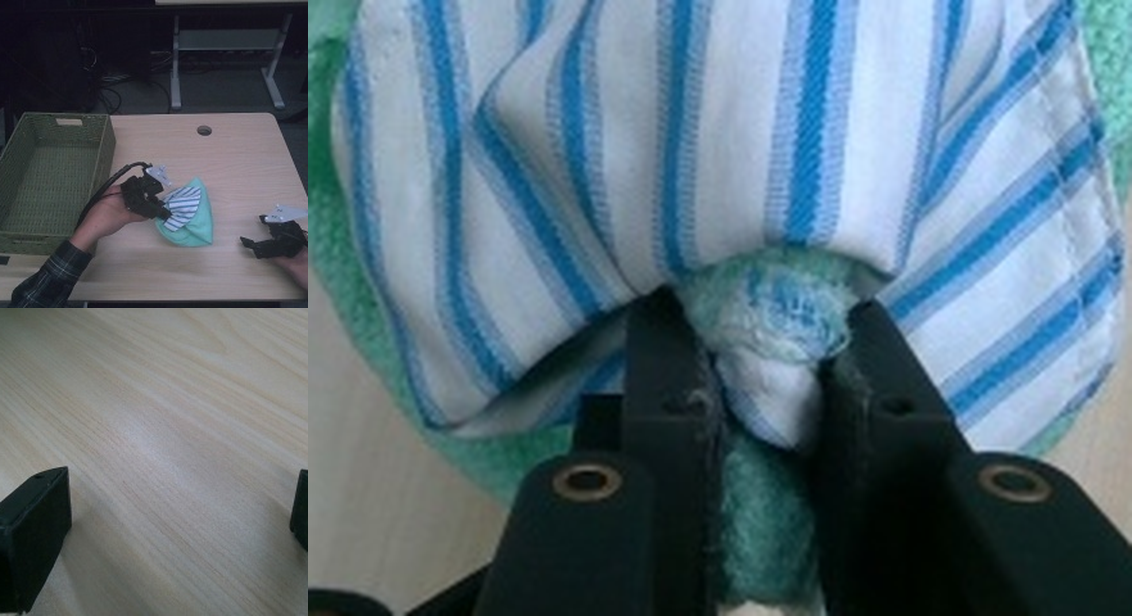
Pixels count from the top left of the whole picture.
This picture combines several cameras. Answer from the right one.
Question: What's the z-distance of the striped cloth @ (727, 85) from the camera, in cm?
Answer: Around 7.9 cm.

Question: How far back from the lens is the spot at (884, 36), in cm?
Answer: Around 8.0 cm.

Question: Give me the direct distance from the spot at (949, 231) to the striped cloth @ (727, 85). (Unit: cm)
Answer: Around 3.3 cm.

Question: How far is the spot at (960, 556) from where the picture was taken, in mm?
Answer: Around 68 mm.

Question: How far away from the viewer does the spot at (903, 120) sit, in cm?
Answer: Around 8.2 cm.

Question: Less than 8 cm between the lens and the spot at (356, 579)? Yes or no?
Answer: No.

